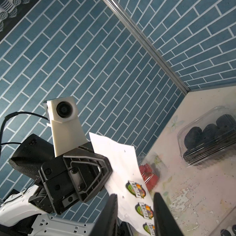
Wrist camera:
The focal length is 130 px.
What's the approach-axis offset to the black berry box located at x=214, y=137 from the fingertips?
approx. 27.9cm
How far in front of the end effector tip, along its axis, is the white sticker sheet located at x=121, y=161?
approx. 3.4cm
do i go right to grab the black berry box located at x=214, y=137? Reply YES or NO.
YES
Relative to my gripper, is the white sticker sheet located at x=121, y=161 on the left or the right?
left
